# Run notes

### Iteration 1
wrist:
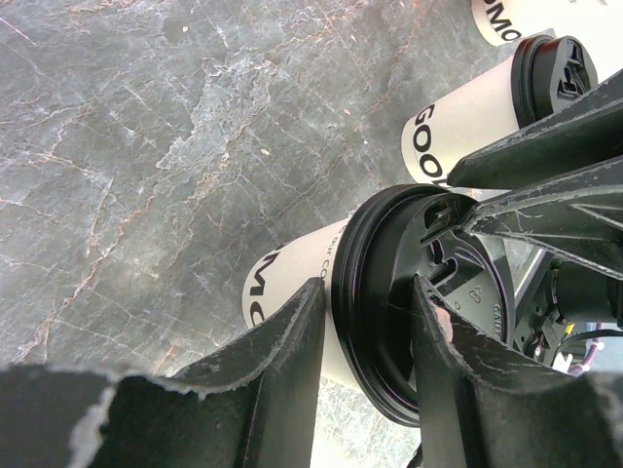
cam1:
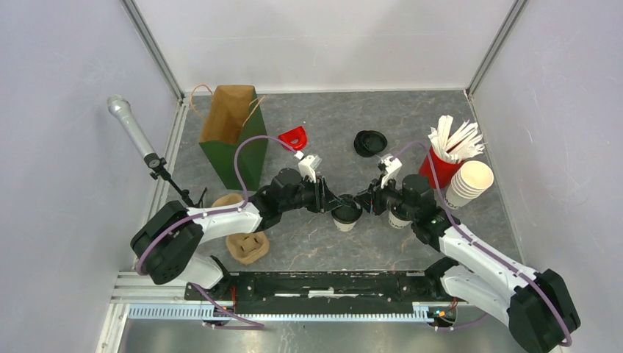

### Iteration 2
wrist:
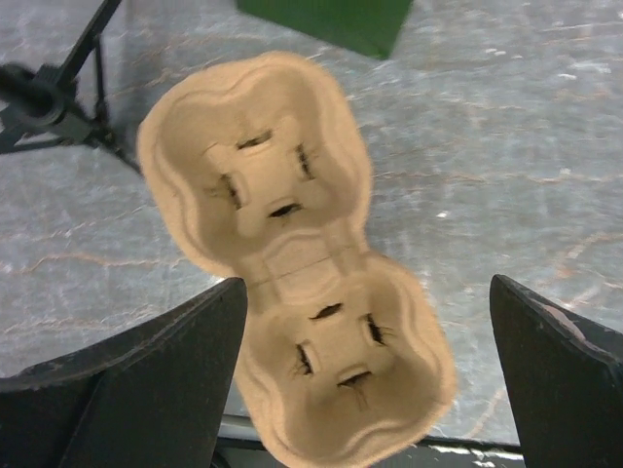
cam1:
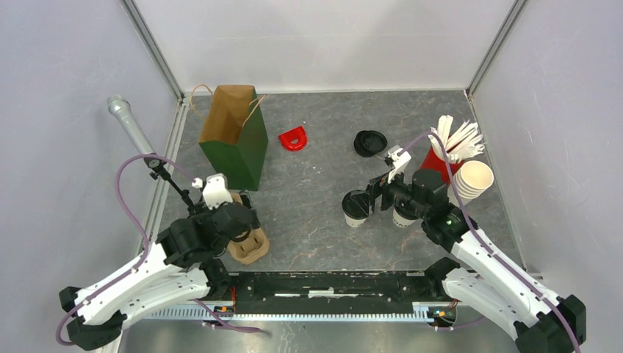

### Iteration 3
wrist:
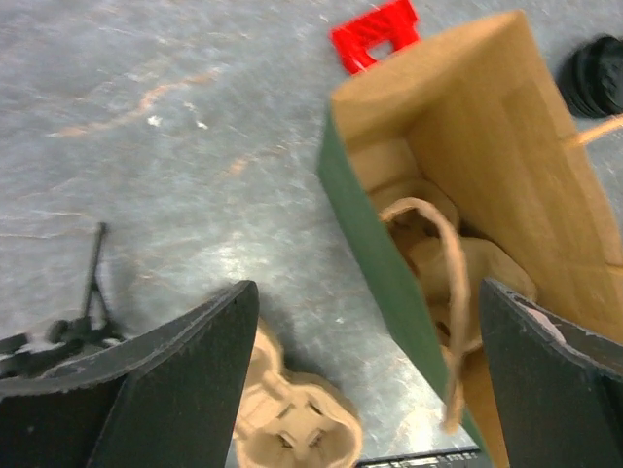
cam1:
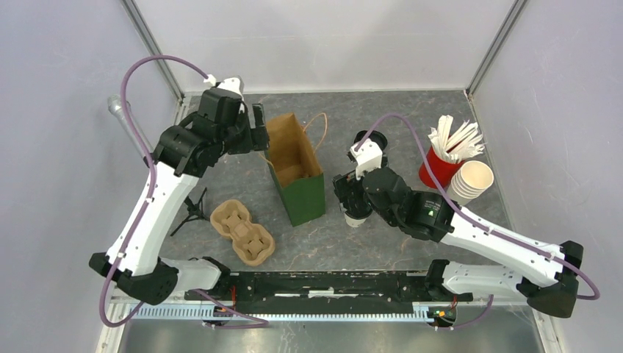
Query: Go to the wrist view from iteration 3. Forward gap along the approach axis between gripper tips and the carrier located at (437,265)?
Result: 13.9 centimetres
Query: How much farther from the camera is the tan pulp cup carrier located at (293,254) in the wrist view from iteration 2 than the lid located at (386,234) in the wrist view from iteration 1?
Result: 7.2 centimetres
